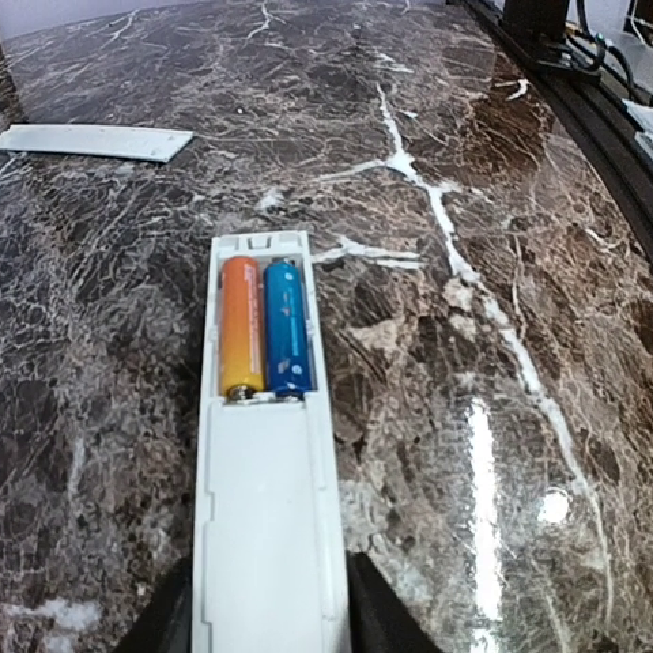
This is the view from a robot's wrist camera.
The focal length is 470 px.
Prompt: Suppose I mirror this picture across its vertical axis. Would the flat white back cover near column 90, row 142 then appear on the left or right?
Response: right

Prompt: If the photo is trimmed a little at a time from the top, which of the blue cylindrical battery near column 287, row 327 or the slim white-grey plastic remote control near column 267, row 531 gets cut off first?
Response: the blue cylindrical battery

